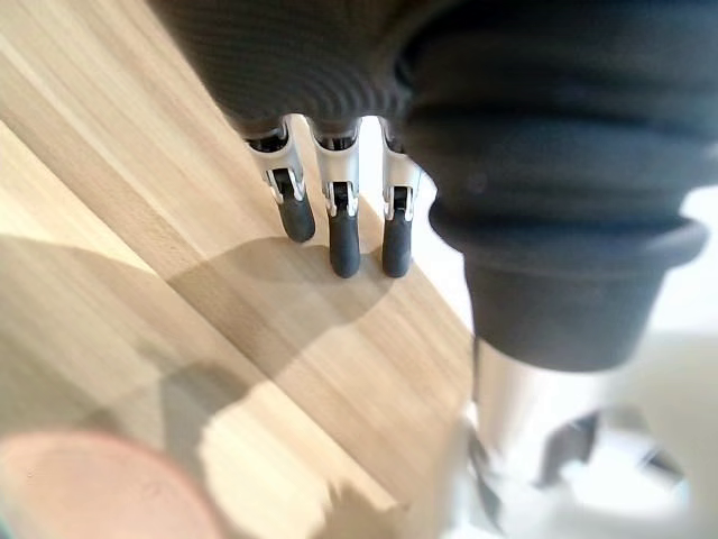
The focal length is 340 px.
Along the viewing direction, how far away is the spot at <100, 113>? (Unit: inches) It's about 3.3 in away.
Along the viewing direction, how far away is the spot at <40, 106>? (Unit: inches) It's about 3.1 in away.
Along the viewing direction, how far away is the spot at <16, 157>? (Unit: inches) It's about 3.0 in away.
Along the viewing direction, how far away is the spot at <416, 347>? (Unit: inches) It's about 5.0 in away.
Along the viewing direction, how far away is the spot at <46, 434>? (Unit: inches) It's about 3.0 in away.
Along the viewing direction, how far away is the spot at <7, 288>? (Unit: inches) It's about 2.9 in away.
